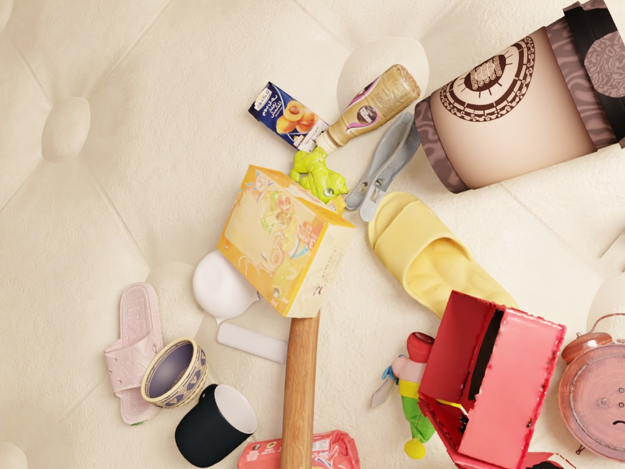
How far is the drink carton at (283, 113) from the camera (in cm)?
95.2
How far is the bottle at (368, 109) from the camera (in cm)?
87.5
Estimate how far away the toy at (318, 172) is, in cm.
89.4
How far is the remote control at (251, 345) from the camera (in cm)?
91.0
